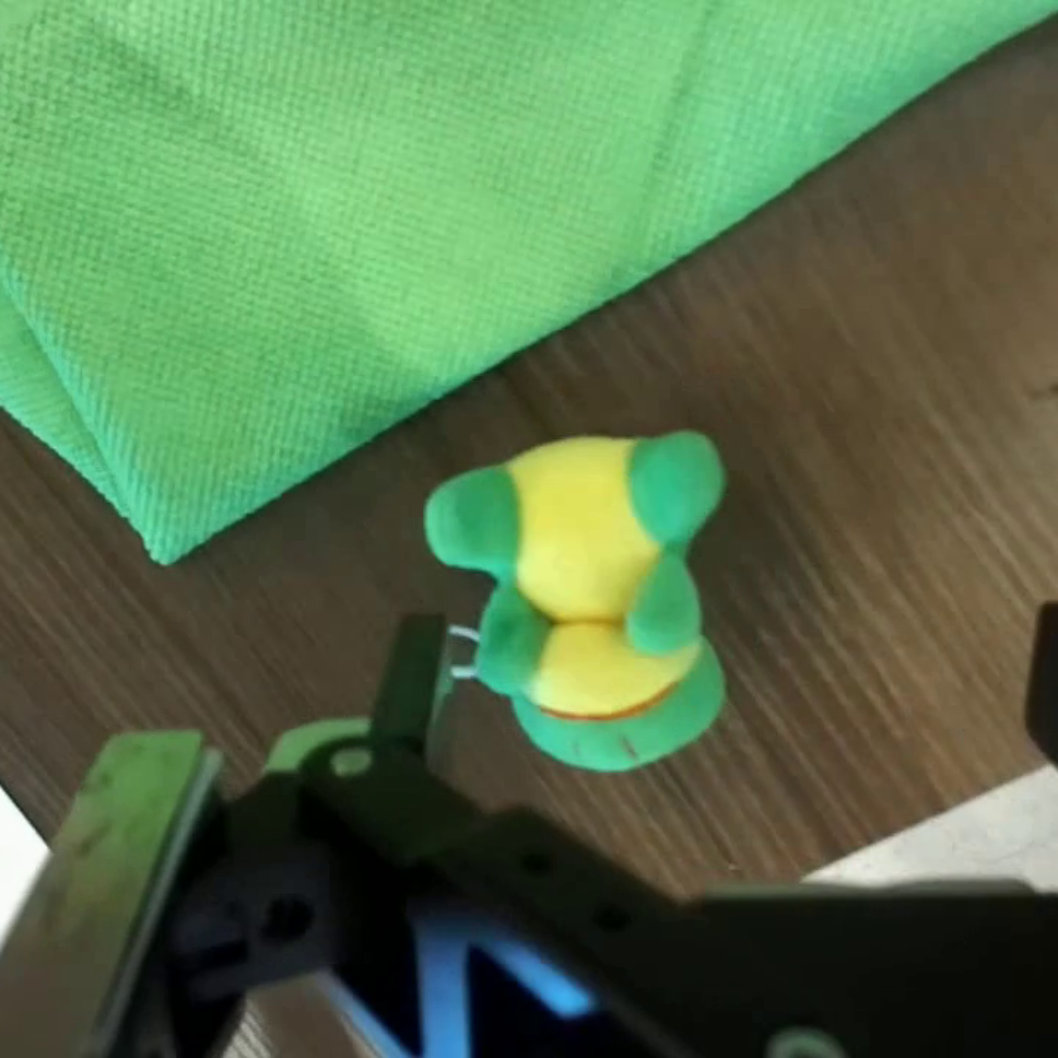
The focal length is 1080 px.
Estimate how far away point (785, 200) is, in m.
0.201
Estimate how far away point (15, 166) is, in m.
0.194
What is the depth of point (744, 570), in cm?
22.1
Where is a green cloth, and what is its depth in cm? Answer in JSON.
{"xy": [221, 215], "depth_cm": 20.0}
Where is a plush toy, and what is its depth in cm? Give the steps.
Location: (573, 519)
Opposite edges: (571, 439), (587, 768)
Span in the image = sqrt((587 - 571)**2 + (768 - 439)**2) = 329 px
True span ~ 5.6 cm
Distance = focal length * true span / span in the image = 1080 * 5.6 / 329 = 18.4 cm
